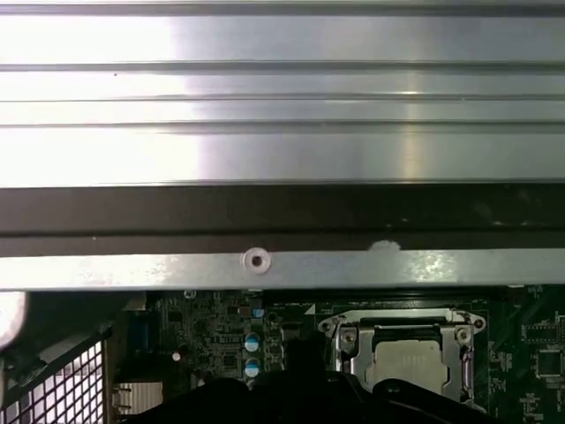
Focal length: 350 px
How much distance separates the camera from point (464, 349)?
21.0 centimetres

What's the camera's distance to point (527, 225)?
6.3 centimetres

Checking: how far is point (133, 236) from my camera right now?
6.1 centimetres

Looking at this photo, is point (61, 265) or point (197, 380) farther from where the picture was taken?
Point (197, 380)

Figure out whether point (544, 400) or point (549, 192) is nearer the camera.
Point (549, 192)

